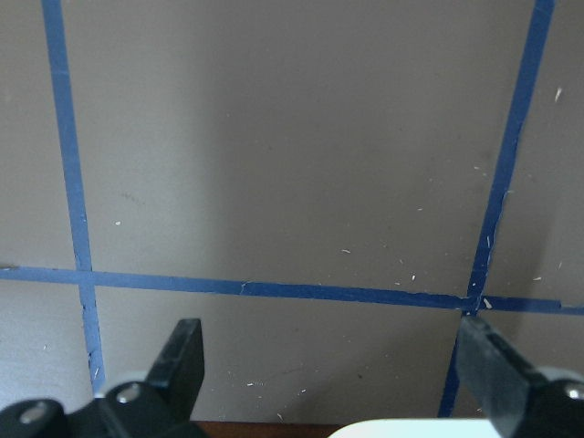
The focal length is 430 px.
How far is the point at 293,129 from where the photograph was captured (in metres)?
0.229

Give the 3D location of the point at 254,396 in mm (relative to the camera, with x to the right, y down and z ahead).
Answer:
(-31, 123, 293)

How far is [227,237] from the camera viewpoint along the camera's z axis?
0.829 feet

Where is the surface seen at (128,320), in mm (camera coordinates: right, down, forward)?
(-110, 66, 275)

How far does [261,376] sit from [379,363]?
0.259 feet

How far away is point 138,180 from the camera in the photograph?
0.794ft

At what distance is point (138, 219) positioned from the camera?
0.250 metres

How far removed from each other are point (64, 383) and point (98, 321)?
61mm

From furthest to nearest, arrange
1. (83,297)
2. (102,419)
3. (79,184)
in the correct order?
(83,297), (79,184), (102,419)

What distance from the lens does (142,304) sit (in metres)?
0.270

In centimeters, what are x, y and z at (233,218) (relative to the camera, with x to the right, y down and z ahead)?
(-3.8, 0.0, 24.8)

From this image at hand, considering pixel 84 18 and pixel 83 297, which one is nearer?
pixel 84 18

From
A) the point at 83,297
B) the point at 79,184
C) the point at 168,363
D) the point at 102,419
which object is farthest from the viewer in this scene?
the point at 83,297

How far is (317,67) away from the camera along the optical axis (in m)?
0.218

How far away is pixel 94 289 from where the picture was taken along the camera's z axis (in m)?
0.268

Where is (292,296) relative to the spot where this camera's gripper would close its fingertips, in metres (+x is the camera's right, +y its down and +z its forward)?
(-0.016, 0.010, 0.106)

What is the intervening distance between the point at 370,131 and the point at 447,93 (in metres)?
0.043

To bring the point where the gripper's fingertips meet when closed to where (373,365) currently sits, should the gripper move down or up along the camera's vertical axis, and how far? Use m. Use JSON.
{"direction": "down", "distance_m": 0.059}

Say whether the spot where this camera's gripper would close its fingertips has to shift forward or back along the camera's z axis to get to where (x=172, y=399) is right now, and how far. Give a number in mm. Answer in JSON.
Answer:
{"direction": "back", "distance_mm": 49}

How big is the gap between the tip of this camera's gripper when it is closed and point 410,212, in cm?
10.8

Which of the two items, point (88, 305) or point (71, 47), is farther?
point (88, 305)

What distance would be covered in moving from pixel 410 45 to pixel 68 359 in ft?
0.947

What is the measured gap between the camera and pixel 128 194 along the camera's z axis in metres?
0.245

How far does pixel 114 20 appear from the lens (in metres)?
0.213

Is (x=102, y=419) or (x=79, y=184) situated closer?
(x=102, y=419)

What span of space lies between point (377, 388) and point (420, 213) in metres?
0.126

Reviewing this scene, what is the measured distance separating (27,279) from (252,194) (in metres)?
0.154
